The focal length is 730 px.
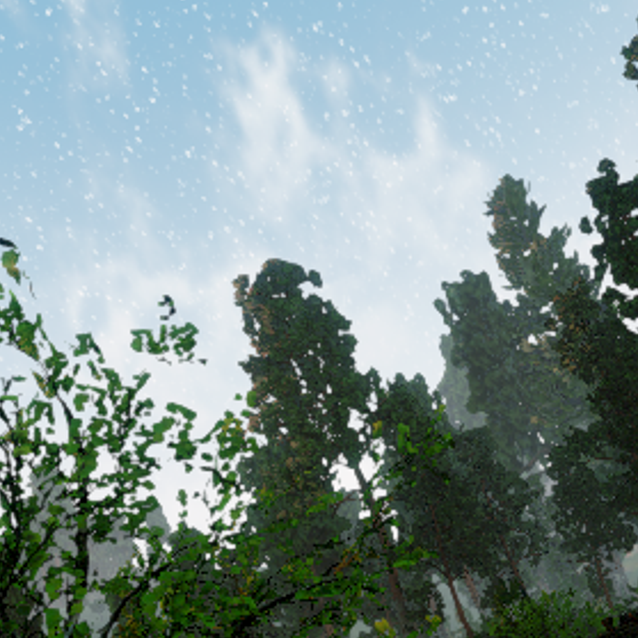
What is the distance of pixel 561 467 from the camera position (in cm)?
7277

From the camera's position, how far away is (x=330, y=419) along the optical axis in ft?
251

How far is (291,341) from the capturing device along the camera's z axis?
260 feet

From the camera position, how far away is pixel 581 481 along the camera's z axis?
72316mm

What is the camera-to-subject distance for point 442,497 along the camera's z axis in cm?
7185

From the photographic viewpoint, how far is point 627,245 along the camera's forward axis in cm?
6614

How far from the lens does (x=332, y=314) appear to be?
8035 cm
